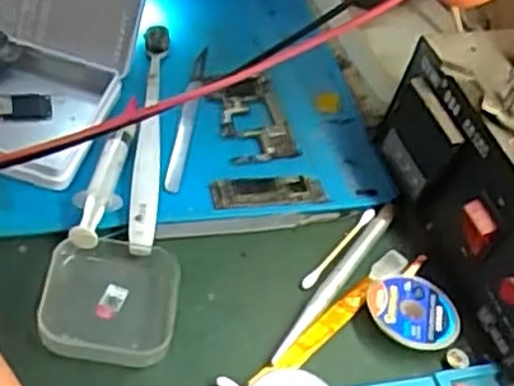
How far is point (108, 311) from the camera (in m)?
0.352
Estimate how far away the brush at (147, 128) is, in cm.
43.1
